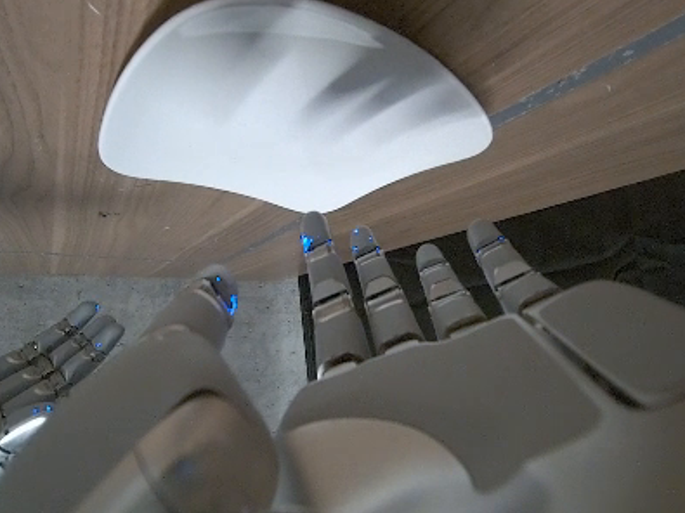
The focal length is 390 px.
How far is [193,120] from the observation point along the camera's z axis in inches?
8.91

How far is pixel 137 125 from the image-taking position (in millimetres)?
223

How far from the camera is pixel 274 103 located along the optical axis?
0.215 meters

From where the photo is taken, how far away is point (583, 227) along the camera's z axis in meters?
0.467

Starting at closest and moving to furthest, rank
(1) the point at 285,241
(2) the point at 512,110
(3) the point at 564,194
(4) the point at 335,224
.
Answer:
(2) the point at 512,110 → (3) the point at 564,194 → (4) the point at 335,224 → (1) the point at 285,241

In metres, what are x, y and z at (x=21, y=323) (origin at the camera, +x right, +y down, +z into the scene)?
(-0.624, 0.120, 0.760)

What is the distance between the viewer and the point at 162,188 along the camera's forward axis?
37.3cm

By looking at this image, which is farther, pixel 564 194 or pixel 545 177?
pixel 564 194

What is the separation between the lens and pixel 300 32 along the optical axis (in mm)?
159

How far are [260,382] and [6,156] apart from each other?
83.4cm

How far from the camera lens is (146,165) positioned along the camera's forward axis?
27.3 cm

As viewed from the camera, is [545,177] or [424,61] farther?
[545,177]

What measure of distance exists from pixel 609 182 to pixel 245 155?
1.281ft

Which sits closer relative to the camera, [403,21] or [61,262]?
[403,21]

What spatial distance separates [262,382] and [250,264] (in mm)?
374

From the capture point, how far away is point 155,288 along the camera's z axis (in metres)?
0.914

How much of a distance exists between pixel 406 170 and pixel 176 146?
17.0 centimetres

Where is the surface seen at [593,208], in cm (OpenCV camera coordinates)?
(30.2, -5.3, 46.0)

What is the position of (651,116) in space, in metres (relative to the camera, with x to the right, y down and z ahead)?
(0.234, -0.097, 0.289)

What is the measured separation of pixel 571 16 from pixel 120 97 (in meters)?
0.227

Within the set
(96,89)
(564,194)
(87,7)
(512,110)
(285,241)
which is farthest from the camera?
(285,241)

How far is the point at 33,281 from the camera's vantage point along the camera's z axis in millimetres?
780

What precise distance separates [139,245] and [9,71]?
418mm
